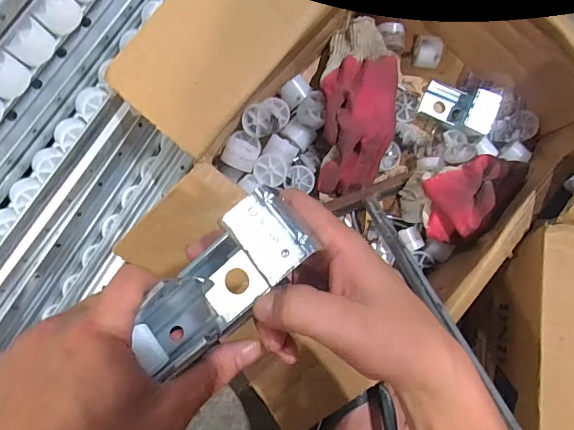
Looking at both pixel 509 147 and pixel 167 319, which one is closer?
pixel 167 319

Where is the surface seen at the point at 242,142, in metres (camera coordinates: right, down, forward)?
(-0.045, -0.073, 0.422)

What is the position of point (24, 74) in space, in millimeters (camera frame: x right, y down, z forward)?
(-230, -123, 375)

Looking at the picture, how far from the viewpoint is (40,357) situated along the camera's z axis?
0.650 ft

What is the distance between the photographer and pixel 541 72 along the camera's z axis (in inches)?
18.00

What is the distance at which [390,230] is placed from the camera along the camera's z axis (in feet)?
1.42

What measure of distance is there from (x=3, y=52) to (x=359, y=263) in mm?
343

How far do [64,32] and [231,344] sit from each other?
12.81 inches

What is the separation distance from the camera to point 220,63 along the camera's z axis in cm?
36.2

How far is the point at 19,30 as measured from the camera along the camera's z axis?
0.36 metres

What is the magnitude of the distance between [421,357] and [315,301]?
68 millimetres

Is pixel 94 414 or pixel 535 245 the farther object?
pixel 535 245

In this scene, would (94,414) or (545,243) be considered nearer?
(94,414)

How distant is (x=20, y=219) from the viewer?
1.313ft

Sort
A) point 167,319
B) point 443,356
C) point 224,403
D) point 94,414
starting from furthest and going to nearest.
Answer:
point 224,403 → point 167,319 → point 443,356 → point 94,414

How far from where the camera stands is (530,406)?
1.200ft

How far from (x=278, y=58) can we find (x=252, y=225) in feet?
0.66

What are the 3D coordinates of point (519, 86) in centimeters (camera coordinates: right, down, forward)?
(27.7, -15.3, 48.9)

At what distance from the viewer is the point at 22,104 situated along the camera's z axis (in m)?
0.39

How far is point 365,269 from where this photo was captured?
219 millimetres

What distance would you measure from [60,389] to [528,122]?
1.749 ft

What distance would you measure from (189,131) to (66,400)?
22.7 centimetres

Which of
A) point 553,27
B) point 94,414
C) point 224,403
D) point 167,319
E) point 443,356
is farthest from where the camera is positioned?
point 224,403
